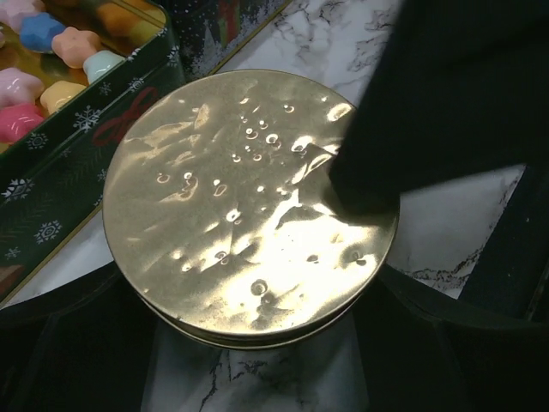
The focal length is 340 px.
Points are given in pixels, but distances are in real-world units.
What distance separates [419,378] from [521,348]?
0.032 meters

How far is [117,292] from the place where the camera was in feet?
0.303

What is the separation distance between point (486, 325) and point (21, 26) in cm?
24.8

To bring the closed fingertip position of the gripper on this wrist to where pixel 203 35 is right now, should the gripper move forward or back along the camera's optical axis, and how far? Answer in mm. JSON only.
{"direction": "forward", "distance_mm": 22}

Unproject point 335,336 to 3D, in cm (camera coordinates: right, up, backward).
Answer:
(2.5, -5.3, -14.2)

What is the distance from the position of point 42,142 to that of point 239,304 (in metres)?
0.092

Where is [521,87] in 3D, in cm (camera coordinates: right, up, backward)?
(4.4, 2.2, -6.0)

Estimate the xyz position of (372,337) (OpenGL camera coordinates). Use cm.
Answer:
(3.1, -4.1, -10.7)

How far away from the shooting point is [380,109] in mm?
74

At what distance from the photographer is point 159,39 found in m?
0.134

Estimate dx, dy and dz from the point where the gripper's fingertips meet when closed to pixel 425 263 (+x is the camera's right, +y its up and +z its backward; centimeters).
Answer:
(7.6, -0.7, -0.9)

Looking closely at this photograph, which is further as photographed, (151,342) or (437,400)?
(151,342)

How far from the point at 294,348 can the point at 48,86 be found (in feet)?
0.620

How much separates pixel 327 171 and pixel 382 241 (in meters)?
0.024

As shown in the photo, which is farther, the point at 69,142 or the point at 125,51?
the point at 125,51

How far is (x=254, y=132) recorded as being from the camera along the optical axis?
0.325 ft

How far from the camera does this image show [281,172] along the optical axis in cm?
9.4

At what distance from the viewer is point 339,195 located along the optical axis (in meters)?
0.091

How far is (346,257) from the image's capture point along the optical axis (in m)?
0.085

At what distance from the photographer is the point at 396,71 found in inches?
2.77

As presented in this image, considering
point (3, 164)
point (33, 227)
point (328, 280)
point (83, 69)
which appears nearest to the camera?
point (328, 280)

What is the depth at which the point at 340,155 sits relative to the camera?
84 mm

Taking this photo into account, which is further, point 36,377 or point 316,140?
point 316,140

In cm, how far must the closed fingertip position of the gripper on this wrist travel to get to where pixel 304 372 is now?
5.2

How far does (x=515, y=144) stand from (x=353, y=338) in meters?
0.104

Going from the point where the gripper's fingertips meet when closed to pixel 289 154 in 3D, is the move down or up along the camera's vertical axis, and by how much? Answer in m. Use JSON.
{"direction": "up", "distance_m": 0.035}

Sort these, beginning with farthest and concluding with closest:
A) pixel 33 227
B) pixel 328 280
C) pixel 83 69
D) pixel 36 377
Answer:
pixel 83 69 > pixel 33 227 > pixel 328 280 > pixel 36 377
